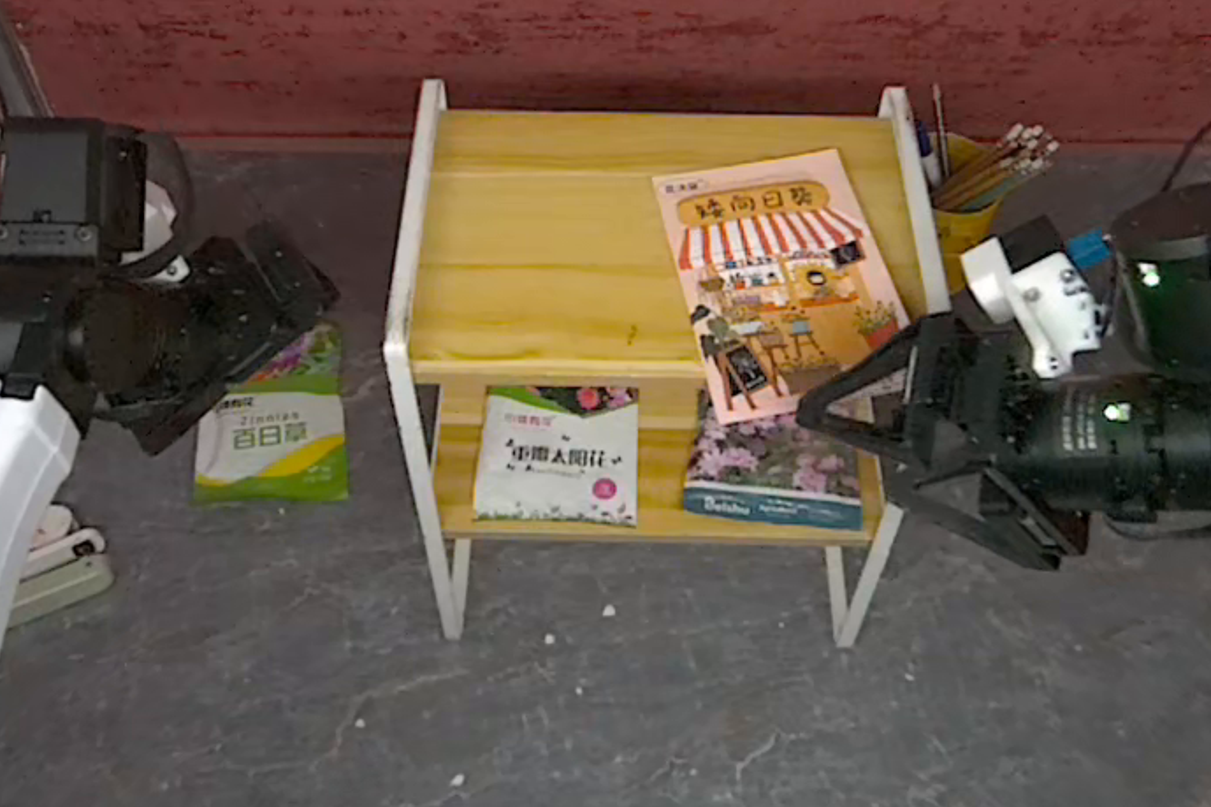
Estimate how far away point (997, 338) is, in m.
0.539
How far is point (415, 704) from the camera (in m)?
0.894
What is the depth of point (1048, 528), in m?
0.547
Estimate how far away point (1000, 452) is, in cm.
51.8
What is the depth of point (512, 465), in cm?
82.3
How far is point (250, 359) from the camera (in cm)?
67.5
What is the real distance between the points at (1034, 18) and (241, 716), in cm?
88.4
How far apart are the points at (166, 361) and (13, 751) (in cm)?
41.4
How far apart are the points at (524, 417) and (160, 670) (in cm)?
32.9
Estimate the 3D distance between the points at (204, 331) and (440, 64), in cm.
57.6
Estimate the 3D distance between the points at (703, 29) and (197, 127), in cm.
50.7
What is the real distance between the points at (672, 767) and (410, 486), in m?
0.291
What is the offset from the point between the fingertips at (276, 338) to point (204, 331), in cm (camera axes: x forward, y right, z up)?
-11.7, -0.8, 1.0
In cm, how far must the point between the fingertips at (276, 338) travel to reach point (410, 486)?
12.4
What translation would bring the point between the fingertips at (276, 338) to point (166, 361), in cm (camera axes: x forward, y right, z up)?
-14.6, -1.8, -0.3
